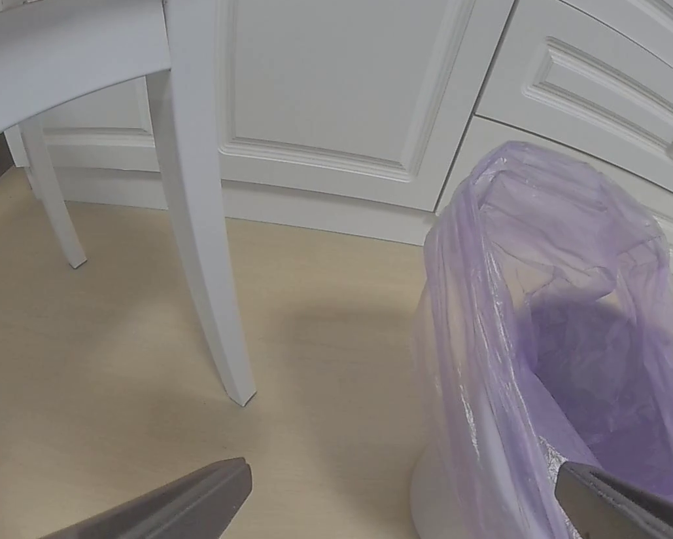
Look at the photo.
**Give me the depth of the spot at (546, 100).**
~387mm

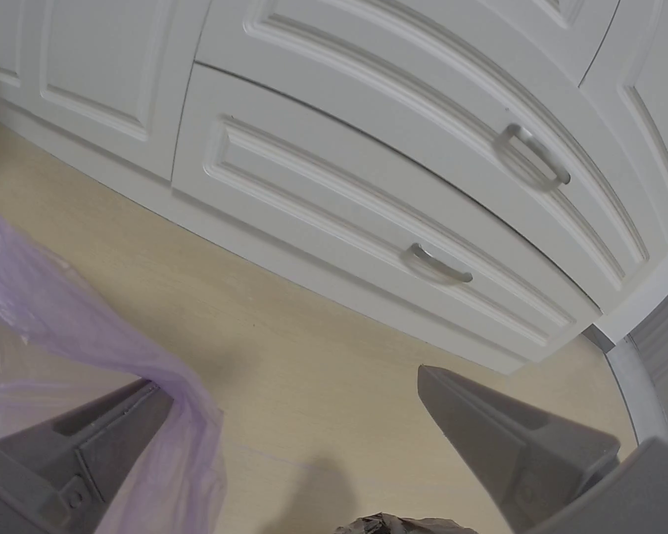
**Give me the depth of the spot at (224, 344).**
~302mm

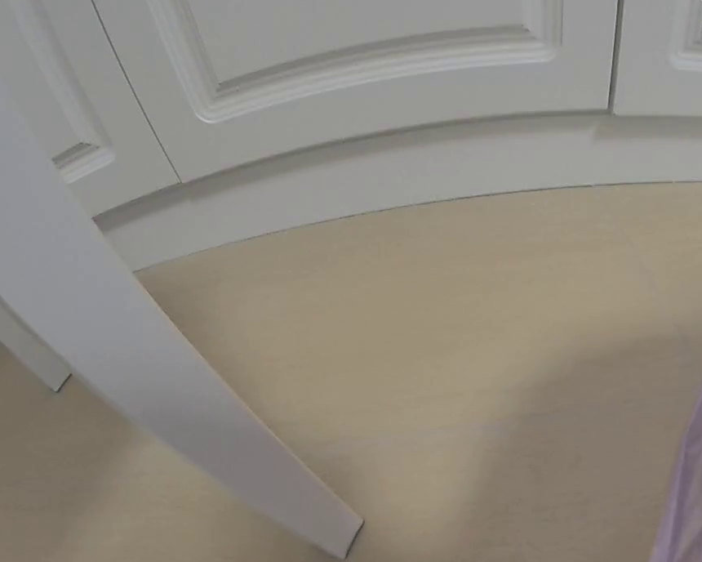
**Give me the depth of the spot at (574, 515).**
~179mm

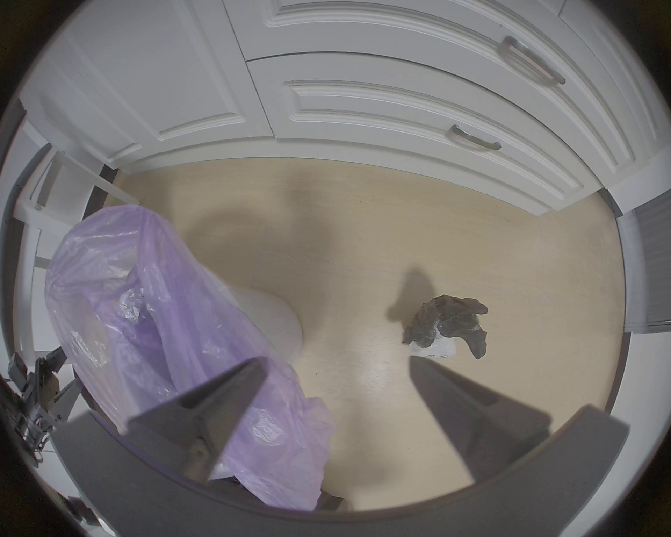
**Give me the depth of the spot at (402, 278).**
~369mm

